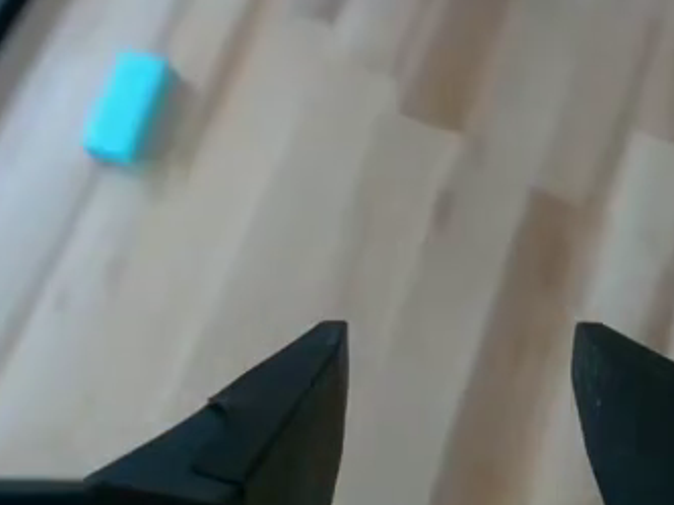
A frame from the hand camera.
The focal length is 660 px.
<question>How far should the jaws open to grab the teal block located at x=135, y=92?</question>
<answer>3.1cm</answer>
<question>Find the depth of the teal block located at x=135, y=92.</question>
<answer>35.9cm</answer>
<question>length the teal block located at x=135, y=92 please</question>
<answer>6.5cm</answer>
